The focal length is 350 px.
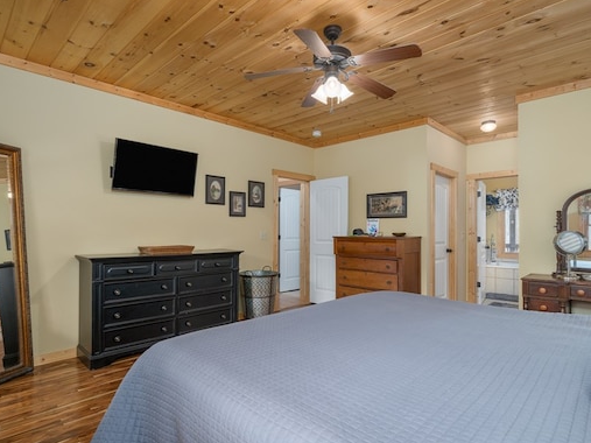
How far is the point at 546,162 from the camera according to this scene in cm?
346

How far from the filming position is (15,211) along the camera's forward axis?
9.07 ft

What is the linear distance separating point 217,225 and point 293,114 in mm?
1631

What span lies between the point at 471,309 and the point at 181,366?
1.60m

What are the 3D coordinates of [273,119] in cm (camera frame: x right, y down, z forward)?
(-28, -128, 442)

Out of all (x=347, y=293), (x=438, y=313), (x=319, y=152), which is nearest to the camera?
(x=438, y=313)

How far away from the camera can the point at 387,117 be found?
171 inches

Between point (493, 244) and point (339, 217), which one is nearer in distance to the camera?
point (339, 217)

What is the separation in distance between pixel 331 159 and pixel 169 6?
3465mm

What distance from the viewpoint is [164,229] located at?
378cm

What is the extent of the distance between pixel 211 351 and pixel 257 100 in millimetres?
3088

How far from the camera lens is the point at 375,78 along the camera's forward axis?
3.21m

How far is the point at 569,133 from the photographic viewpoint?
3.35m

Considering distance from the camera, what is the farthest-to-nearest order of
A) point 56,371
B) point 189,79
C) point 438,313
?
1. point 189,79
2. point 56,371
3. point 438,313

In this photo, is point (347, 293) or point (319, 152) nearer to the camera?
point (347, 293)

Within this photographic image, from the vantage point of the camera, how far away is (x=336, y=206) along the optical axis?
5.14 meters

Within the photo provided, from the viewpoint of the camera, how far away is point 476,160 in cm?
522

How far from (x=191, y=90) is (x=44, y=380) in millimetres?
2841

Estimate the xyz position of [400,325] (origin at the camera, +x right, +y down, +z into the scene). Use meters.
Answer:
(0.49, 0.49, 1.63)

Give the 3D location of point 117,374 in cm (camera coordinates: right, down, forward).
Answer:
(-142, 122, 272)

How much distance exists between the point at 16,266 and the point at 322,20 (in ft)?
9.75

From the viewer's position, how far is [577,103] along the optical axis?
3325 millimetres

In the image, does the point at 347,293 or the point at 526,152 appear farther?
the point at 347,293
